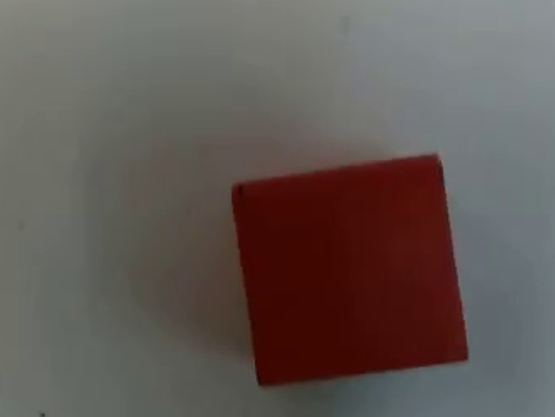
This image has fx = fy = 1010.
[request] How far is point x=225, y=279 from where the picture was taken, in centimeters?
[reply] 27.7 centimeters
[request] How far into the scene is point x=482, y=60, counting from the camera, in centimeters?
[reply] 28.1 centimeters
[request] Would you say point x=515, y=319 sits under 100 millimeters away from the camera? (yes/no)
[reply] No
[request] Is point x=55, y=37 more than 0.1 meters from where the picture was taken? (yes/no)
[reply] Yes
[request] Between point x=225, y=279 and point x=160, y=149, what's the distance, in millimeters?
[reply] 40 millimeters
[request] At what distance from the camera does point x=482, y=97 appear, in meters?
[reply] 0.280 meters
